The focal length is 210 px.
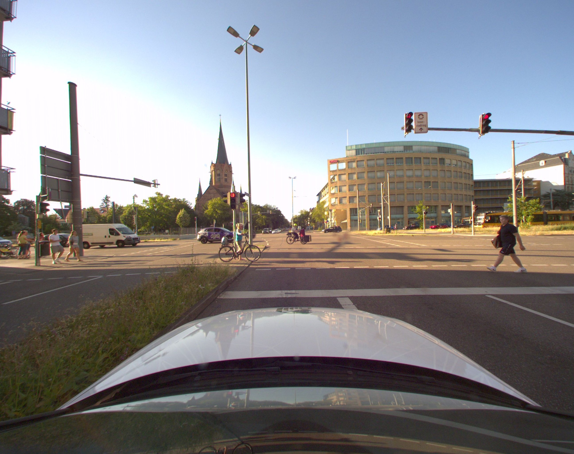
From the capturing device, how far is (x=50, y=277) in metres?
8.10

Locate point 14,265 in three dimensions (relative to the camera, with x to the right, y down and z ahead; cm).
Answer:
(-1383, 197, 1074)

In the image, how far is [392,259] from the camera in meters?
9.09

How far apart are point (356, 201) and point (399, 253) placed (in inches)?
2217

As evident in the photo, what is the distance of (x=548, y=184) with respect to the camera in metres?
76.3

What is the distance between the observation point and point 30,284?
6946 millimetres

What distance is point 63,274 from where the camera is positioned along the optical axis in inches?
331

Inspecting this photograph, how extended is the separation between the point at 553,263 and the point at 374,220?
63024mm

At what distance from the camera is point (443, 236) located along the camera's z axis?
2113 cm

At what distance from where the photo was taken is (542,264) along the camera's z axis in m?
7.56

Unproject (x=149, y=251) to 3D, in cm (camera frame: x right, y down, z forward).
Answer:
(-1107, 198, 1681)

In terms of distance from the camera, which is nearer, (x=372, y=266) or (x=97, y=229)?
(x=372, y=266)

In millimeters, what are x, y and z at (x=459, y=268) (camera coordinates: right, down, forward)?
(5635, 1399, 7167)

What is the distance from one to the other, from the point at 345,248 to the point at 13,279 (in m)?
14.8

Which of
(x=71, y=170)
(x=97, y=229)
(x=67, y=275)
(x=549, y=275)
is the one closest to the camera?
(x=549, y=275)

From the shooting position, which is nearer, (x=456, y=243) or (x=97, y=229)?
(x=456, y=243)

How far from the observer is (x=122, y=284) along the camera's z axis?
20.6 ft

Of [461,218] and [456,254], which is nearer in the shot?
[456,254]

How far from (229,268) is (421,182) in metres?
70.3

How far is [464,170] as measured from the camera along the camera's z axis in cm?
6777

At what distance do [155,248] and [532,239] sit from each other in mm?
31190

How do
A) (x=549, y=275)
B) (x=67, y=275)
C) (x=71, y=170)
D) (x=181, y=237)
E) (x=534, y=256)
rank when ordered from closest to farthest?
(x=549, y=275) < (x=67, y=275) < (x=534, y=256) < (x=71, y=170) < (x=181, y=237)

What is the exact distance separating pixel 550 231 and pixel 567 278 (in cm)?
2638
